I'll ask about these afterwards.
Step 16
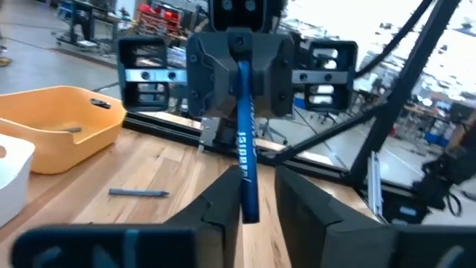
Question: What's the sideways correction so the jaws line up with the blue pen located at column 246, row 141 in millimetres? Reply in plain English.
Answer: Probably 7mm left.

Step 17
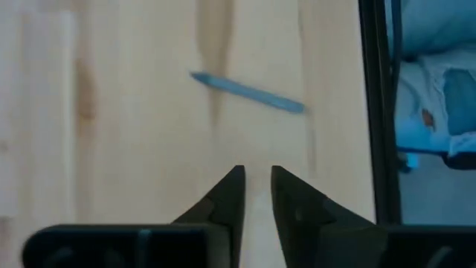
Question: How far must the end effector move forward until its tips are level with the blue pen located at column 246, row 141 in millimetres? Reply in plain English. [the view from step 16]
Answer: 9mm.

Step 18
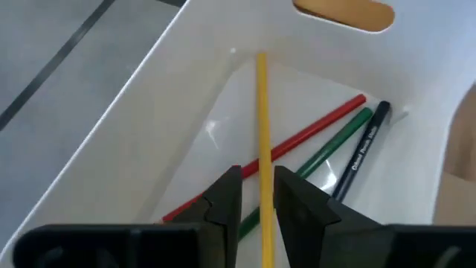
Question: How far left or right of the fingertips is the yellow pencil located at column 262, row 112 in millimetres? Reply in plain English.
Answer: That's 6mm right.

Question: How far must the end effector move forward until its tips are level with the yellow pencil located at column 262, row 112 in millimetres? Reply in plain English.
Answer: 73mm or so.

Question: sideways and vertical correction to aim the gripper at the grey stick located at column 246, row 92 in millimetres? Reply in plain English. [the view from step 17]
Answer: Correction is 6mm left and 23mm up.

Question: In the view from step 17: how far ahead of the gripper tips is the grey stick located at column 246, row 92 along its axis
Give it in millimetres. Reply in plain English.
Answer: 91mm ahead.

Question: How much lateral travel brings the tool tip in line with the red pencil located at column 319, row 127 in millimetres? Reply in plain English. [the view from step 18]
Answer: Close to 45mm right.

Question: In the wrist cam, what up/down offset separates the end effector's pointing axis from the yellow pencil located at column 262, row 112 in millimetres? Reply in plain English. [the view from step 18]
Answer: The yellow pencil located at column 262, row 112 is 12mm up.

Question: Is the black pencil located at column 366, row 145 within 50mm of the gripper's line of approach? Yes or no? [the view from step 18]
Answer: No.

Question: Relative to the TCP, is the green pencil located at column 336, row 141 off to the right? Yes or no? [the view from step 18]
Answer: Yes.

